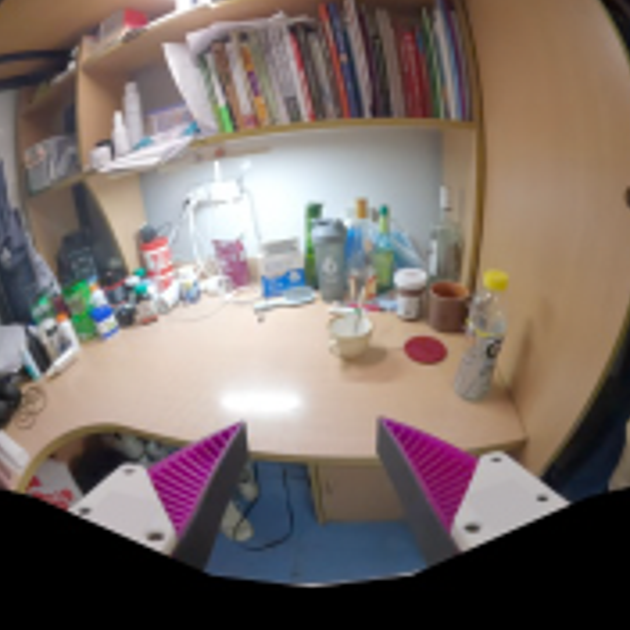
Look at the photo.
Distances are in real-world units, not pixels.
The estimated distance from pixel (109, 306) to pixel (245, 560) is 100.8 centimetres.
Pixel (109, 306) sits 77.6 centimetres from the camera.
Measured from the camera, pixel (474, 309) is 44.7 centimetres away.
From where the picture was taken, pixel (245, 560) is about 86.6 centimetres away.
